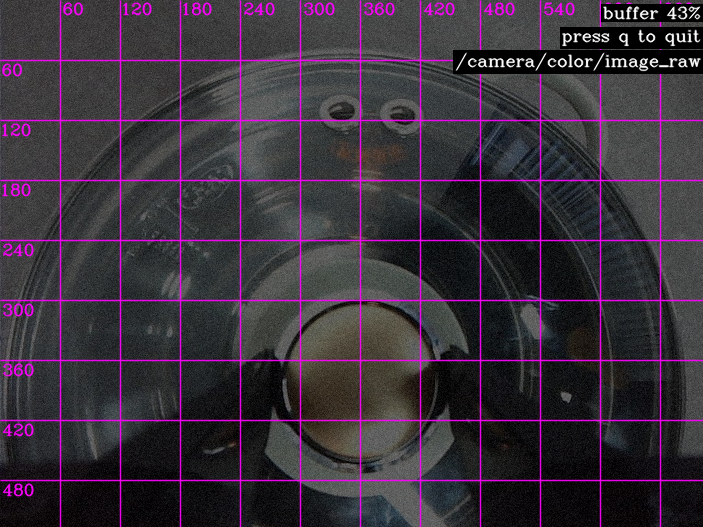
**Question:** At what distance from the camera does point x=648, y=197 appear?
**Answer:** 34.6 cm.

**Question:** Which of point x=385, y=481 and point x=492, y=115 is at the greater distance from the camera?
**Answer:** Point x=492, y=115.

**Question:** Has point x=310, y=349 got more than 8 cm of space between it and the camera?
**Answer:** Yes.

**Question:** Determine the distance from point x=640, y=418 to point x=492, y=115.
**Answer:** 13.0 cm.

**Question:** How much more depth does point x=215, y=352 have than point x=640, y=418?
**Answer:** 4.4 cm.

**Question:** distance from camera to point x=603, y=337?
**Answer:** 20.1 cm.

